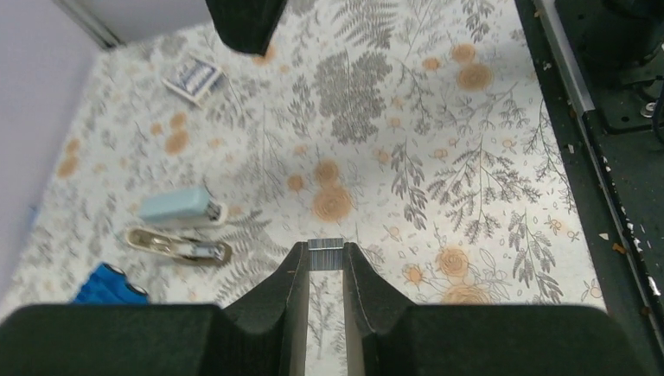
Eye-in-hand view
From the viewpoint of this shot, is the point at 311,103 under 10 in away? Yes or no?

no

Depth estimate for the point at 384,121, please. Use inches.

The point at 384,121 sits about 17.4 in away.

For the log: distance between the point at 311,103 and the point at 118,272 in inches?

Roughly 12.4 in.

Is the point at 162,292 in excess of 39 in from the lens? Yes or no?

no

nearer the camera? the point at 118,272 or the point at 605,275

The point at 605,275 is closest.

